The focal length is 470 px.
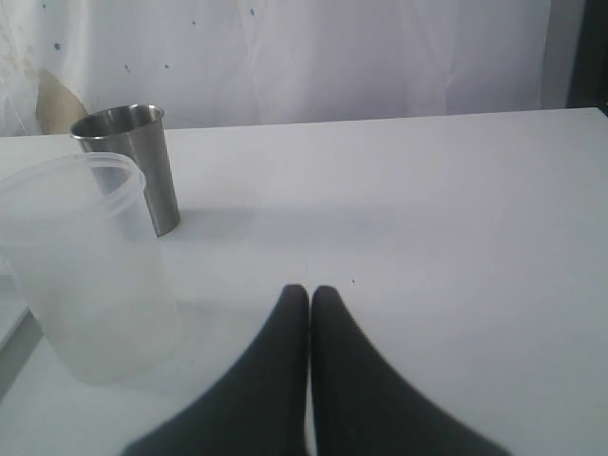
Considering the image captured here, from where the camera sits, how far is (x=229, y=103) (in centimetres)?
76.6

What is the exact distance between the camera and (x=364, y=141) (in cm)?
65.4

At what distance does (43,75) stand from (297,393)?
0.875 m

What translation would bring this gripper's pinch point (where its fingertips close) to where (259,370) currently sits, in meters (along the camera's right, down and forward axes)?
(-0.009, -0.007, -0.042)

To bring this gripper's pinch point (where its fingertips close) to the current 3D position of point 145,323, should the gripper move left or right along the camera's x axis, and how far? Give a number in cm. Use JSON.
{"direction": "left", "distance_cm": 10.2}

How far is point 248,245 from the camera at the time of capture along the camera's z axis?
44.9 centimetres

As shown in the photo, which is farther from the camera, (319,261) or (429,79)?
(429,79)

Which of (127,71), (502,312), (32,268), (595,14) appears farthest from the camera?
(127,71)

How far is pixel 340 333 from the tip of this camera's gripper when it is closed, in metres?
0.030

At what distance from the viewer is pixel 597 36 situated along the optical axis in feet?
2.172

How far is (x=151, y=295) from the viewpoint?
0.300 meters

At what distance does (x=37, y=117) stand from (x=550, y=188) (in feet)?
2.678

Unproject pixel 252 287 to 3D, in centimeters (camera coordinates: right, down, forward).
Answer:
(-4.2, 6.5, 39.1)

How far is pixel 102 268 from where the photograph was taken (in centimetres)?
26.2

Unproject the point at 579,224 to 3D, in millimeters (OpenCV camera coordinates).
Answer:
(246, 14, 420)

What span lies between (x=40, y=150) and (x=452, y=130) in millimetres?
613

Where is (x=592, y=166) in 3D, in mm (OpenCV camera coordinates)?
(315, -46, 514)

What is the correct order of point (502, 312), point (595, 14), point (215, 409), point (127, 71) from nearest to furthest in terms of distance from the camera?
1. point (215, 409)
2. point (502, 312)
3. point (595, 14)
4. point (127, 71)

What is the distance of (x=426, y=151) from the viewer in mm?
598

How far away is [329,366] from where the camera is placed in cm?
8.1

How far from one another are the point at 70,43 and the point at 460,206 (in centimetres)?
65.5

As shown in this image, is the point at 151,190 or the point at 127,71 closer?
the point at 151,190

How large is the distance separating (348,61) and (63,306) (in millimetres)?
561

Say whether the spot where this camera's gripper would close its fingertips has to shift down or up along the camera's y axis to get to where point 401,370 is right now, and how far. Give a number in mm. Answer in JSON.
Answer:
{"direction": "down", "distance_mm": 69}

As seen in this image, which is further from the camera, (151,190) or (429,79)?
(429,79)

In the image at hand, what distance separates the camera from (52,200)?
295 millimetres

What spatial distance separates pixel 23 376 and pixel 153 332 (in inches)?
4.10
